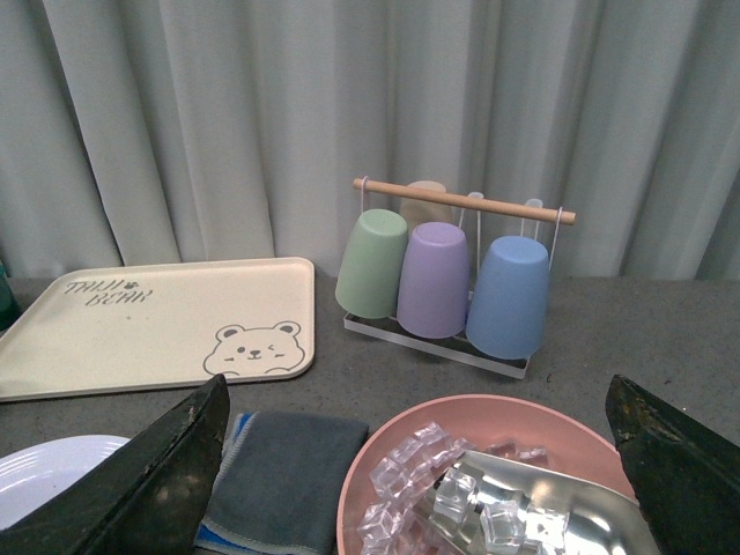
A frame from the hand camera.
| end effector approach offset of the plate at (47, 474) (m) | 0.181 |
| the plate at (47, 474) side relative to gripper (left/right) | left |
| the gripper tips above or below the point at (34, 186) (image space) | below |
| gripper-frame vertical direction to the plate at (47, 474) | down |
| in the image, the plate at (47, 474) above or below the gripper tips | below |
